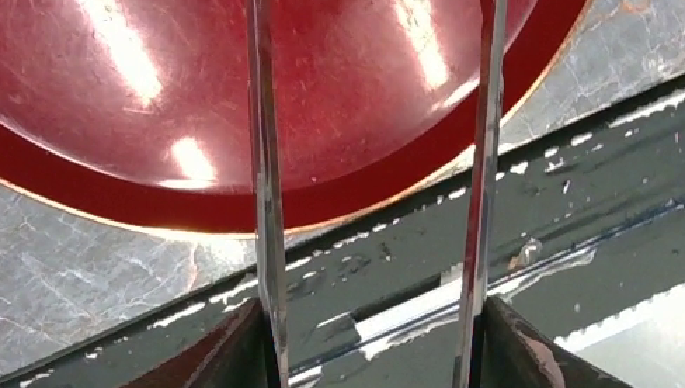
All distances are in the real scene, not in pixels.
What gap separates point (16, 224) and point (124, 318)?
6.4 centimetres

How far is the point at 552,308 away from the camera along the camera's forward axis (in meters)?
0.327

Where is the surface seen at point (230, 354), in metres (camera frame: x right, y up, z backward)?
(-0.020, -0.029, -0.108)

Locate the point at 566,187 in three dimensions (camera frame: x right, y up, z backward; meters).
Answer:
(0.114, 0.003, -0.303)

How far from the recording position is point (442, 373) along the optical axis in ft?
1.090

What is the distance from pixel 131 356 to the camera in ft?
0.992

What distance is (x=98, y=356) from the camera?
0.300 metres

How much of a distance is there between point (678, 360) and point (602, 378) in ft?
1.067

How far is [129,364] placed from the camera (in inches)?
11.95

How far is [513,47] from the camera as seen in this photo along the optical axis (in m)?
0.263

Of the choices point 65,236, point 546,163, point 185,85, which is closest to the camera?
point 185,85

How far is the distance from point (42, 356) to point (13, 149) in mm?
109

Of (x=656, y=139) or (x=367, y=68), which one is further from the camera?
(x=656, y=139)

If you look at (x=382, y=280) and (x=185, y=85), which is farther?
(x=382, y=280)

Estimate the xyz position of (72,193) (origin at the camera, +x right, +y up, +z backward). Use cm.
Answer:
(-10.7, 0.0, -24.7)

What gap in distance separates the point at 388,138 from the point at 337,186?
31mm

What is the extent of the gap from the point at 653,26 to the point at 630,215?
3.83 inches

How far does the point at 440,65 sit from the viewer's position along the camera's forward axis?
0.266 metres

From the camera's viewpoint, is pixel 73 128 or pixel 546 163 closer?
pixel 73 128

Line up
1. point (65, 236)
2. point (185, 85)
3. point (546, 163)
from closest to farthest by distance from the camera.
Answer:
point (185, 85) → point (65, 236) → point (546, 163)

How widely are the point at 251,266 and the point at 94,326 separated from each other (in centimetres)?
8.0

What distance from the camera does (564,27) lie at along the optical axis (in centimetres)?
24.6

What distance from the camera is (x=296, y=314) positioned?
0.308 meters
